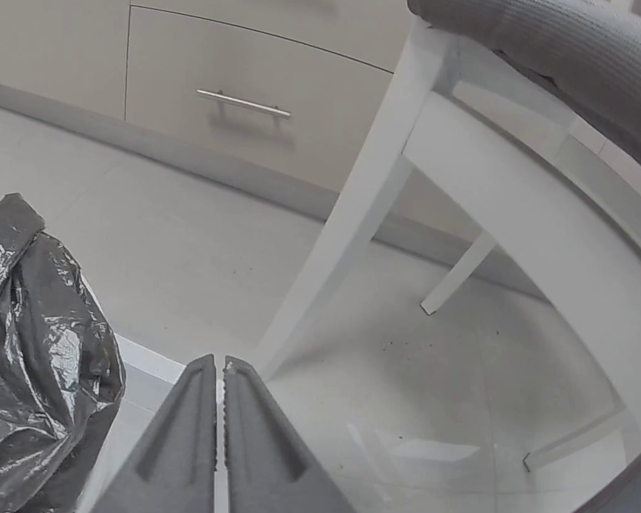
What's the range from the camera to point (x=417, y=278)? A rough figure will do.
approx. 69 cm

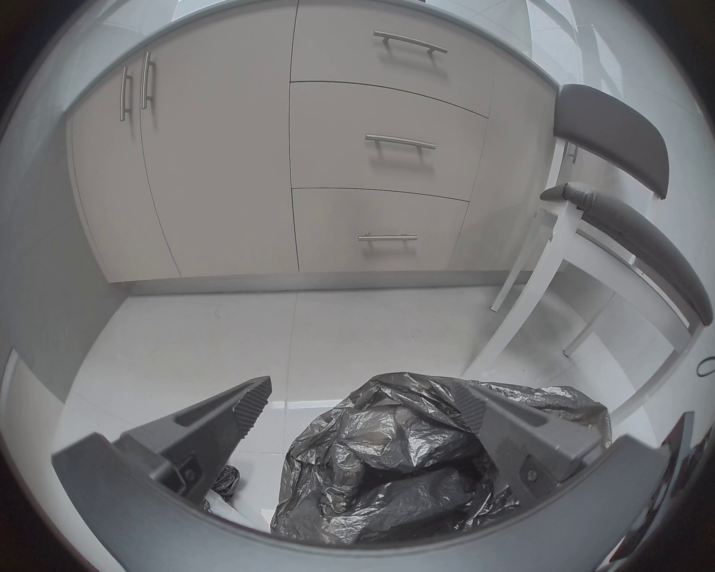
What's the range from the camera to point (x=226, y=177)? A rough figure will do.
approx. 33 cm

